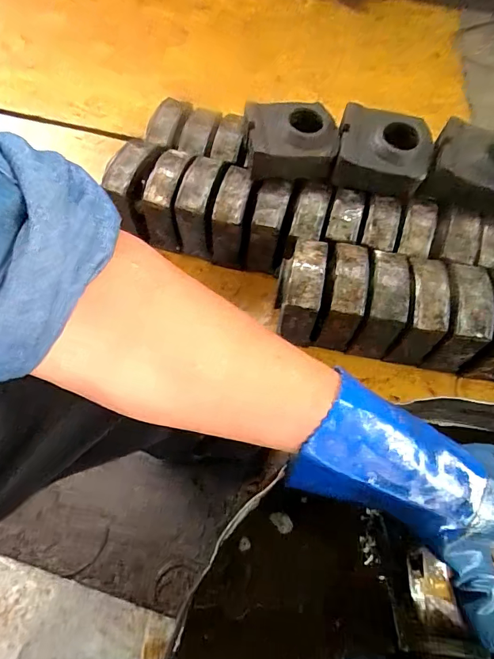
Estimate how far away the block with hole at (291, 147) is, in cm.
88.2
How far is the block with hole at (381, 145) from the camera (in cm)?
87.7
